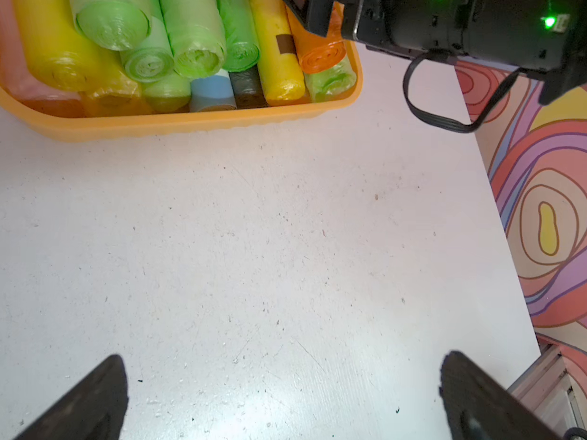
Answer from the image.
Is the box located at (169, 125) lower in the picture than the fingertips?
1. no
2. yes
1

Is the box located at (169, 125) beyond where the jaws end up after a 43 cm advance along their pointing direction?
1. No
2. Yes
1

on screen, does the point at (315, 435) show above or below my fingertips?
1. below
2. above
1

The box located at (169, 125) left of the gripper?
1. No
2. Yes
2

